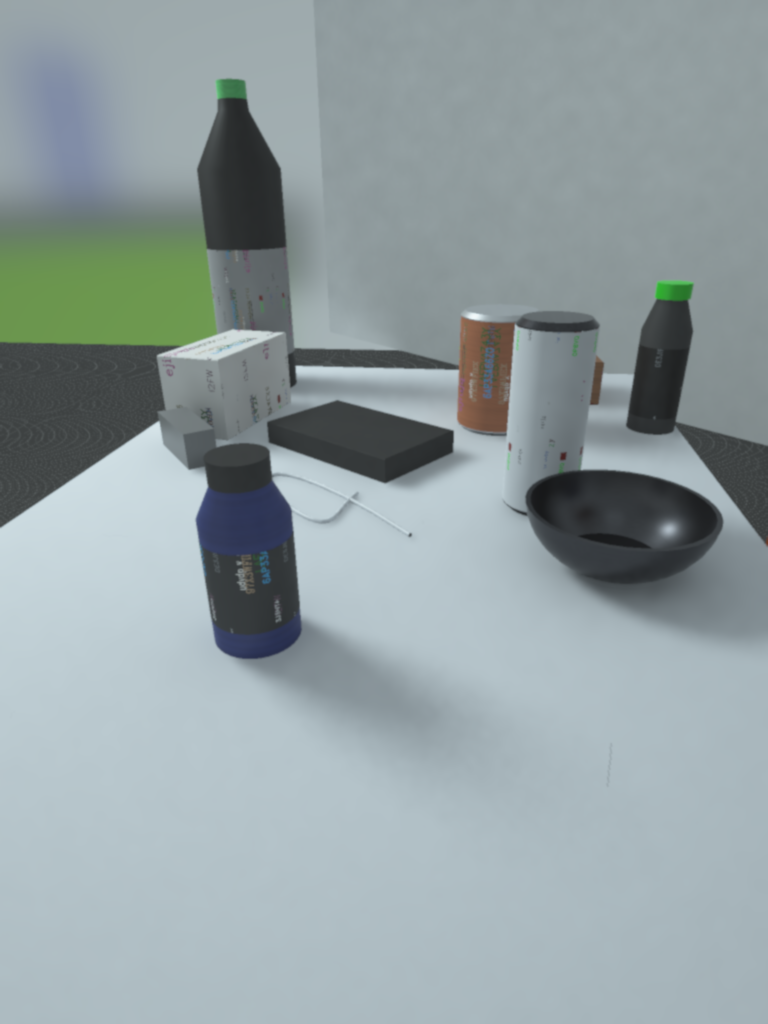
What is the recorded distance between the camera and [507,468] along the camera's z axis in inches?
17.92

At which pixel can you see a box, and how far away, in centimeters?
(361, 439), 54.2 centimeters

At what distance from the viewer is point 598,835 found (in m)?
0.230

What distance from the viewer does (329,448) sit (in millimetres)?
542

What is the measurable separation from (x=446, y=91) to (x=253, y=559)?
451.8 cm

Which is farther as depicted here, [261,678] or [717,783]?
[261,678]

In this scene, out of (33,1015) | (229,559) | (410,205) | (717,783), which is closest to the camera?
(33,1015)

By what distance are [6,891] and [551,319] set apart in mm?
389

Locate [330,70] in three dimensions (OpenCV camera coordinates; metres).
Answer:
(-0.394, -3.255, 4.747)

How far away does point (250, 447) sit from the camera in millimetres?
304

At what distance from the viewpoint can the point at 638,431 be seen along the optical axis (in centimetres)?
61.1

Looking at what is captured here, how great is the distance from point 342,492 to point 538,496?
0.513 feet

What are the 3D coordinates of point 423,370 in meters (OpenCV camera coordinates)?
(0.051, -0.184, 0.838)

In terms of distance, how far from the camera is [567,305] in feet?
12.145

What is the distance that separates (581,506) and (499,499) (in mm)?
69

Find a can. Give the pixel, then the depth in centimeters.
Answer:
[486,366], 57.9 centimeters

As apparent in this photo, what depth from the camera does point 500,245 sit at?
3.961 meters

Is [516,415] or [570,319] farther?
[516,415]

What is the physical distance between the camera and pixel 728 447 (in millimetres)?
3031
